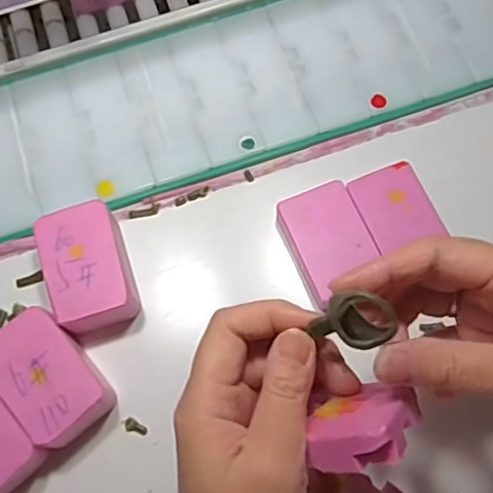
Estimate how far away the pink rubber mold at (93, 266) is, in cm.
36.2
